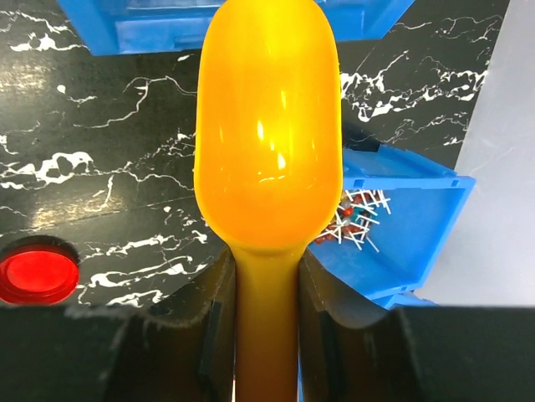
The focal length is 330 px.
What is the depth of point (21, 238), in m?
0.281
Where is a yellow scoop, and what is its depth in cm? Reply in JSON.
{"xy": [268, 151], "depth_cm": 11.2}
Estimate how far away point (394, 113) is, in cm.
40.5
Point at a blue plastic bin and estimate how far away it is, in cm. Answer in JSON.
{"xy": [114, 27], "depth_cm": 14.5}
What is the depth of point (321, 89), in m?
0.119
